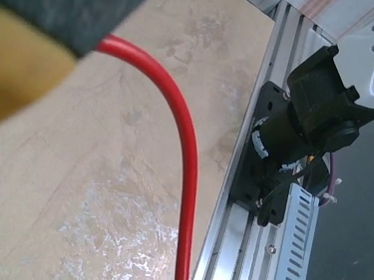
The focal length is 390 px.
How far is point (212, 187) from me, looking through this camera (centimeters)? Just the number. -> 42.1
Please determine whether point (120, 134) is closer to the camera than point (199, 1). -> yes
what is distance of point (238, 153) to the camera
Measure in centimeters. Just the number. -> 46.5
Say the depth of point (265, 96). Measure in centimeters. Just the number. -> 52.5
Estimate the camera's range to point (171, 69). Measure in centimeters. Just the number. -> 47.3
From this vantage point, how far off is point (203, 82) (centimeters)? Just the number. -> 49.1
